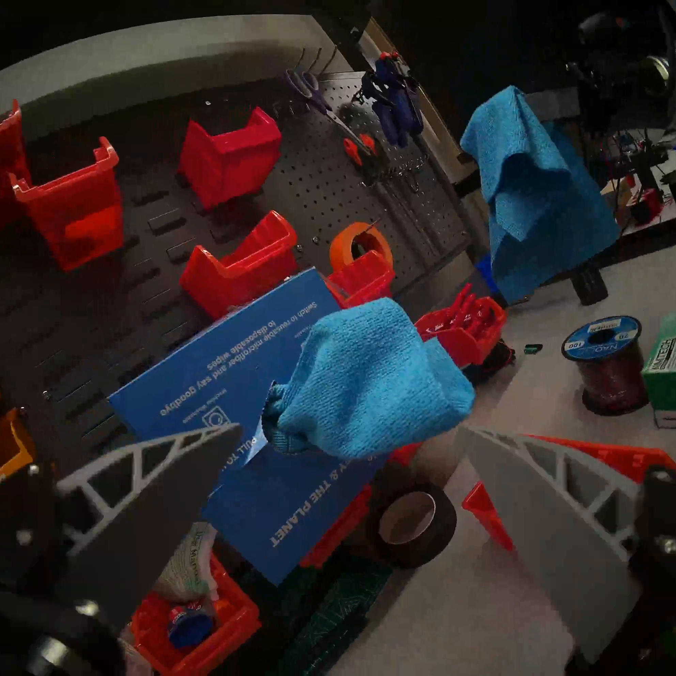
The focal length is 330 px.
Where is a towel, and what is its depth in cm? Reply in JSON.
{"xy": [368, 390], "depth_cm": 20.9}
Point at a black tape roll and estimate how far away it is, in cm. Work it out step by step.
Pixel: (411, 529)
Edge pixels: (379, 554), (448, 498)
Apparent size = sqrt((448 - 379)^2 + (554 - 498)^2) = 89 px
Actual size: about 10.5 cm
Distance from the camera = focal length * actual size / apparent size = 330 * 10.5 / 89 = 38.9 cm
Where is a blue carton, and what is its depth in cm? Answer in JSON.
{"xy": [274, 503], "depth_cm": 23.6}
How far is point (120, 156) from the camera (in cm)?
42.9
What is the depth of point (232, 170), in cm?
41.4
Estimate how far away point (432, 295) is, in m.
0.75
